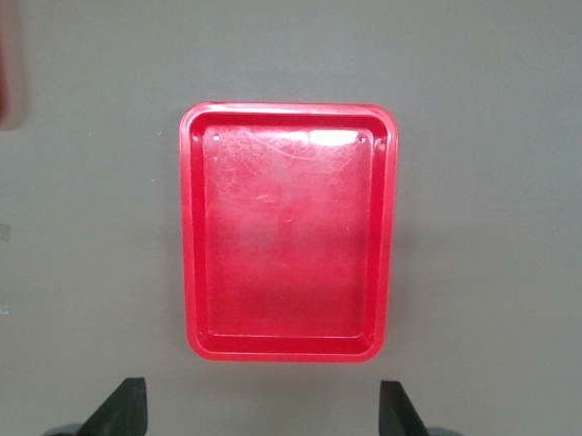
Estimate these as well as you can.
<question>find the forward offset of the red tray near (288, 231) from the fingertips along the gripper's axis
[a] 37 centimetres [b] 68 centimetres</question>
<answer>[a] 37 centimetres</answer>
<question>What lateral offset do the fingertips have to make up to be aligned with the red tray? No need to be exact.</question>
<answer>Right 1 centimetre</answer>
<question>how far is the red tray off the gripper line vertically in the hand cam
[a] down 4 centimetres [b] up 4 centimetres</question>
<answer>[b] up 4 centimetres</answer>
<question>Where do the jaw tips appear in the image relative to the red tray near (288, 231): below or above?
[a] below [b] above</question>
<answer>[a] below</answer>
